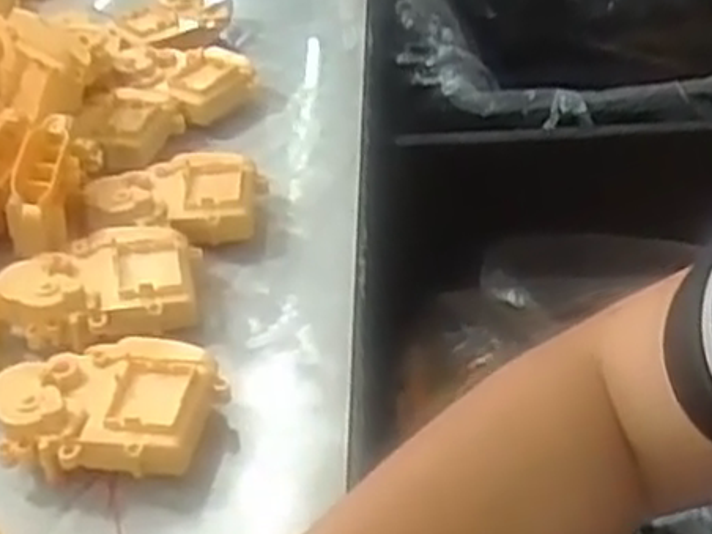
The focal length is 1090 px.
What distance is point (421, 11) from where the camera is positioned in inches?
45.52

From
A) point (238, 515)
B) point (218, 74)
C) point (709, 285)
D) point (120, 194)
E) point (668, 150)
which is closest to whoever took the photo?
point (709, 285)

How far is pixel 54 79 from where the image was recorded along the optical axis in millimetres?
677

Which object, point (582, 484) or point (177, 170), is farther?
point (177, 170)

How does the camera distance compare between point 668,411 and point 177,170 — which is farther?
point 177,170

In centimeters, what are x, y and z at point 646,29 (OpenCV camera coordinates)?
(36.3, -29.7, 134.1)

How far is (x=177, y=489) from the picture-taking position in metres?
0.494

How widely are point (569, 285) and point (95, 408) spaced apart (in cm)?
55.8

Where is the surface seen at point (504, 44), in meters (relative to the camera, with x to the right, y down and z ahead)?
(0.183, -0.273, 1.328)

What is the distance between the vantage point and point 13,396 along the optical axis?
50.1 centimetres

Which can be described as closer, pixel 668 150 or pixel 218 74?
pixel 218 74

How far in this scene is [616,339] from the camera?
386 mm

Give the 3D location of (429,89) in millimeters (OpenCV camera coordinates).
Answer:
(66, -159, 969)

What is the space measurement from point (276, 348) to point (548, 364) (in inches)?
8.49

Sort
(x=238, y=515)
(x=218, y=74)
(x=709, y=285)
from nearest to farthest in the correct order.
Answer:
(x=709, y=285), (x=238, y=515), (x=218, y=74)

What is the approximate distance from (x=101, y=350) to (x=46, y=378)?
0.034 meters

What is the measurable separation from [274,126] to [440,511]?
0.464 m

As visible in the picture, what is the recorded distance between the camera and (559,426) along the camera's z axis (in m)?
0.373

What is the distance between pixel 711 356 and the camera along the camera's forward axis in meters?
0.340

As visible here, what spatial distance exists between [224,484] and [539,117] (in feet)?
1.814

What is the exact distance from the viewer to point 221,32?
2.933 feet

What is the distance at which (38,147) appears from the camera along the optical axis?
2.028ft

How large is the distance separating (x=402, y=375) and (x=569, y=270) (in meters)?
0.177
